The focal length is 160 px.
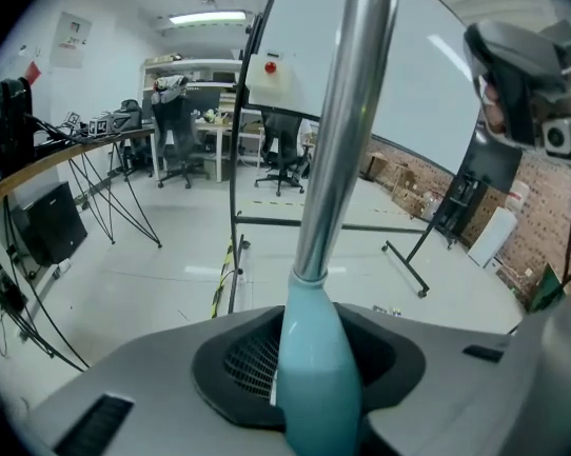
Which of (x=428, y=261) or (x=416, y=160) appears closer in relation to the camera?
(x=428, y=261)

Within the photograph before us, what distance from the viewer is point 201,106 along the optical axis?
2.129 metres

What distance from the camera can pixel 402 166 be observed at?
2.689m

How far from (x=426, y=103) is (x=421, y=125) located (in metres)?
0.102

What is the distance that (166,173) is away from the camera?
6.668 feet

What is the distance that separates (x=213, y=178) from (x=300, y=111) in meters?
2.017

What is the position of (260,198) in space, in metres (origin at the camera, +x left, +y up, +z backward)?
(0.285, 0.336, -1.801)

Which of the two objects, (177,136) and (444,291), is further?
(177,136)

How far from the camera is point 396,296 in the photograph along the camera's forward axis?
847 mm

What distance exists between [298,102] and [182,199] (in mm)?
1596

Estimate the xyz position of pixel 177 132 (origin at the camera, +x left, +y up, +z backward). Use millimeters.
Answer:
(1212, 1038, -1453)

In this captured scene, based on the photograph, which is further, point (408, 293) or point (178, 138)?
point (178, 138)

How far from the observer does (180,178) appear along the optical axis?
79.47 inches

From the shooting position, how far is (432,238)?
5.269 ft

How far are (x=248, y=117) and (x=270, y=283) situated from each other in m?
3.199

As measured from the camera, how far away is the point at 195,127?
157.8 centimetres

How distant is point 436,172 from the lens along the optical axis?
7.062 feet
